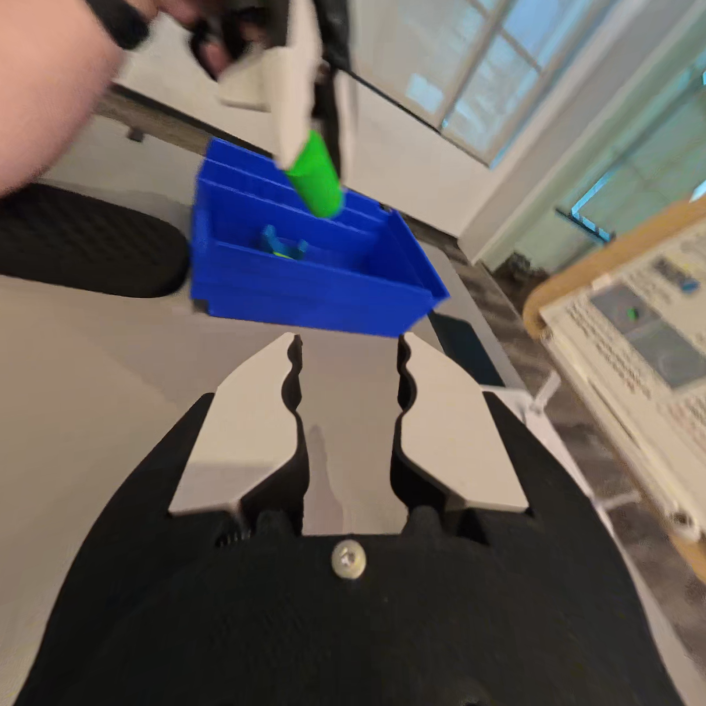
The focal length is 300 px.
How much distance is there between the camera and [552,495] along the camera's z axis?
0.06m

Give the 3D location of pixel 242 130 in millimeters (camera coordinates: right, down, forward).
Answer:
(-849, -1712, 2277)

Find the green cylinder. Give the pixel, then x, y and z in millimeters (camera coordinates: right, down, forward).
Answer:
[315, 179], at (-25, -115, 197)

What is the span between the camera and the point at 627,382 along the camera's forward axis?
0.975ft

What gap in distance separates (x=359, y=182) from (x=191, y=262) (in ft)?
9.34

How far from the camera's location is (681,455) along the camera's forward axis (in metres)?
0.26

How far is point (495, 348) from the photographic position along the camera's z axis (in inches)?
22.96

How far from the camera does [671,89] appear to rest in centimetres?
273.0

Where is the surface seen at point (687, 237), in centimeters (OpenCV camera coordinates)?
(34.6, -11.9, 30.6)

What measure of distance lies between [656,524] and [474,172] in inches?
122.14

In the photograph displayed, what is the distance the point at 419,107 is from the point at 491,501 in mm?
3208

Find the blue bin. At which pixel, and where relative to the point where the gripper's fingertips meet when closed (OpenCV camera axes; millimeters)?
[305,298], offset (-51, -53, 180)

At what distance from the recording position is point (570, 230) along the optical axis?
373.4cm

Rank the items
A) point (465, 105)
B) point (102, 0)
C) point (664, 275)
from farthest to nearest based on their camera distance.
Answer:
point (465, 105)
point (664, 275)
point (102, 0)

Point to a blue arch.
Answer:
[282,244]

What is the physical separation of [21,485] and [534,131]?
12.466 ft

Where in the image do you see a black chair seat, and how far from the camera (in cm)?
(76, 244), 27.9 cm

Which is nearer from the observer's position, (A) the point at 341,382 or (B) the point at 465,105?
(A) the point at 341,382

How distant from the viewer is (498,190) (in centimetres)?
307.5

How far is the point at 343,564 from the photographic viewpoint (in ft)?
0.17

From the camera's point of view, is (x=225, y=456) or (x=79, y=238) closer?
(x=225, y=456)
